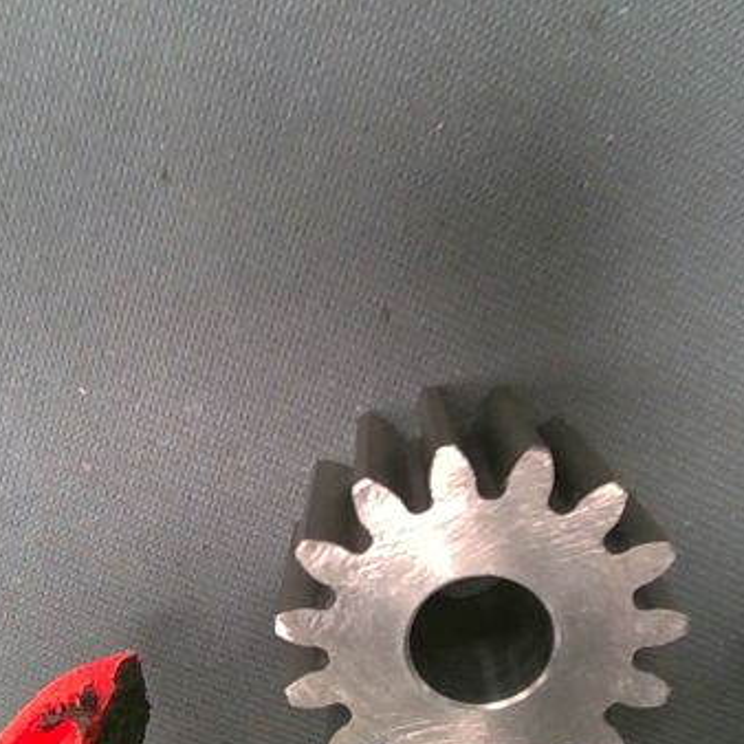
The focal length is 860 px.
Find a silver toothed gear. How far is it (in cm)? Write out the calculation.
Location: (498, 531)
Opposite edges: (293, 549), (645, 646)
Size in pixels = sqrt((645 - 293)^2 + (646 - 549)^2) = 365 px
Actual size: about 3.7 cm
Distance = focal length * actual size / size in pixels = 860 * 3.7 / 365 = 8.7 cm
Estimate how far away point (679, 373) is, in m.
0.105
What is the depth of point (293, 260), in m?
0.100
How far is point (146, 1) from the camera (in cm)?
9.0
